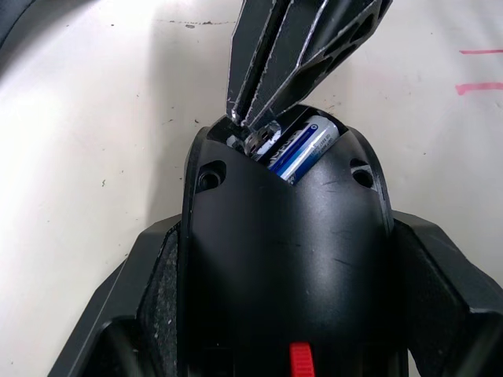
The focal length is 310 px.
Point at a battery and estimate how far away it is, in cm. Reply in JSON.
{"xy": [310, 141], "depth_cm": 8.8}
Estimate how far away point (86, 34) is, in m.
0.146
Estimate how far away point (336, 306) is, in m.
0.074
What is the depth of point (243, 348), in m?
0.070
